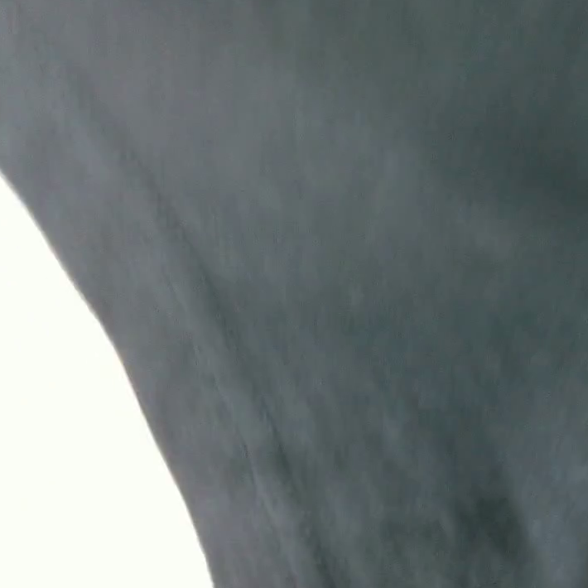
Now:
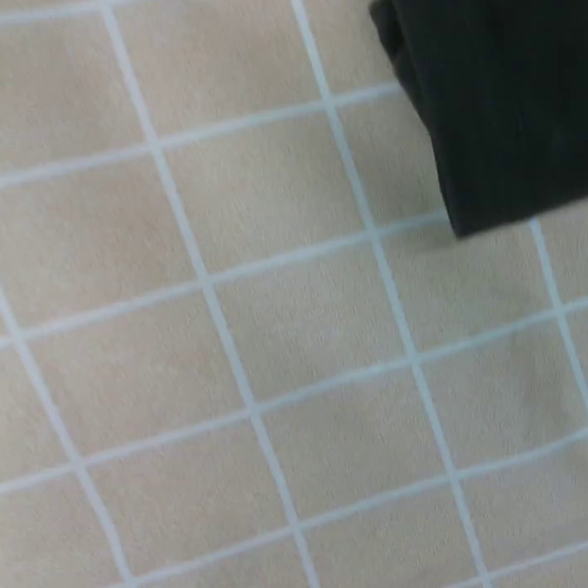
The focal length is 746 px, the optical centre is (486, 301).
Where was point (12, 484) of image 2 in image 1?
out of view
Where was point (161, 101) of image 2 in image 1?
out of view
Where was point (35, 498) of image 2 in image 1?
out of view
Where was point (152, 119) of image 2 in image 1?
out of view
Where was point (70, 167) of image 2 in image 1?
out of view
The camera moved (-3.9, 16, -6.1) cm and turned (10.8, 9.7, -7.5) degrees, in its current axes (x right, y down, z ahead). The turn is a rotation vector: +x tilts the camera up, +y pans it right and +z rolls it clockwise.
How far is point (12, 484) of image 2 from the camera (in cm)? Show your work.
In image 1: out of view, so can't triangulate
Depth: about 20.3 cm
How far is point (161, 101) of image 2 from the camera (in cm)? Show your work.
In image 1: out of view, so can't triangulate
Depth: about 19.6 cm
